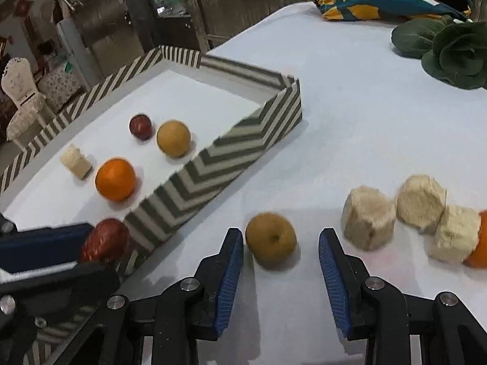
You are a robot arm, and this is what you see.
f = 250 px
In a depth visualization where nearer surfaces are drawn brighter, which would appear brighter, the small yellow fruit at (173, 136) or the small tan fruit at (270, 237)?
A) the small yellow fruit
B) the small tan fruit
B)
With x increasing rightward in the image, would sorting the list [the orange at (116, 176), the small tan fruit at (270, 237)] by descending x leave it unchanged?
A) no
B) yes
A)
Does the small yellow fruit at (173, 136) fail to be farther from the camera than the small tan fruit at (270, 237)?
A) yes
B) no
B)
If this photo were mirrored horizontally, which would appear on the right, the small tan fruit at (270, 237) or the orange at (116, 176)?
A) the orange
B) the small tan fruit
A)
